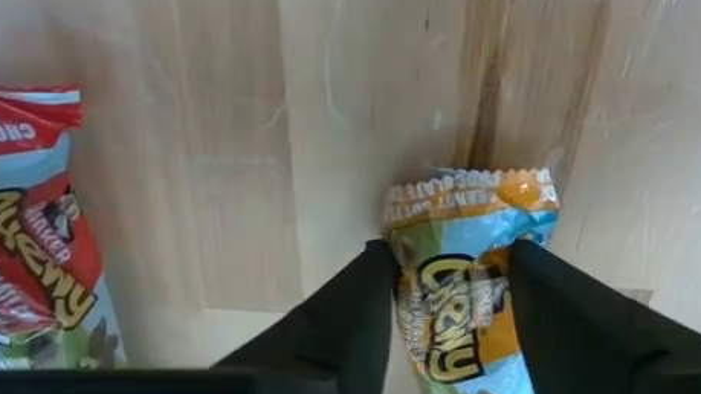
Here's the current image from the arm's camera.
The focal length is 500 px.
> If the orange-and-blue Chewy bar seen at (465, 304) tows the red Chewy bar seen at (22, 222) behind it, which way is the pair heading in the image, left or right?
right
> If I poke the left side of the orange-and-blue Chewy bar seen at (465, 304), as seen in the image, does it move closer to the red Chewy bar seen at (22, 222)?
no
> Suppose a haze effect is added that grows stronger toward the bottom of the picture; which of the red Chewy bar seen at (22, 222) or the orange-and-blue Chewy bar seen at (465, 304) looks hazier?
the orange-and-blue Chewy bar
